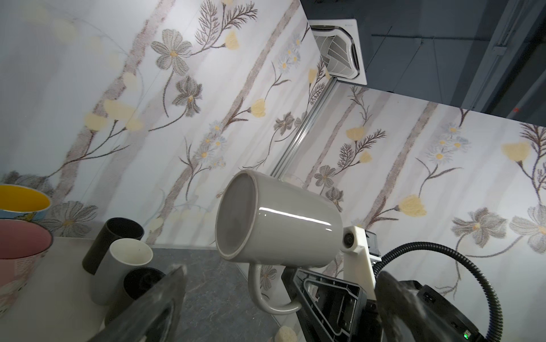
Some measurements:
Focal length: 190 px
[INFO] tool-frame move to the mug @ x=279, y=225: Right: 2 millimeters, then down: 22 millimeters, then forward: 61 millimeters.
